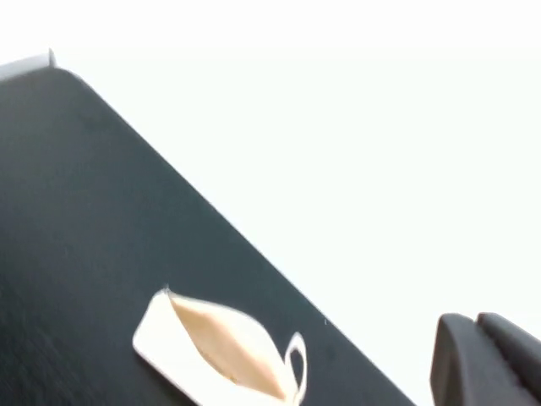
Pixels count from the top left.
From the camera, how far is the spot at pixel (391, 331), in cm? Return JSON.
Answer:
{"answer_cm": 72}
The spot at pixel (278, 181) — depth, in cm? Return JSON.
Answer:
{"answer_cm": 72}
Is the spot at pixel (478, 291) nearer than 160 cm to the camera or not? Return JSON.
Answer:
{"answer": true}
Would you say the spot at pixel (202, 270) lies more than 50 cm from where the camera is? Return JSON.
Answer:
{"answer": true}
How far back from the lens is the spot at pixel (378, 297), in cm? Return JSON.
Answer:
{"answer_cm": 71}
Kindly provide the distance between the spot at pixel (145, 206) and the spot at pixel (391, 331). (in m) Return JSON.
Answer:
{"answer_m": 0.38}
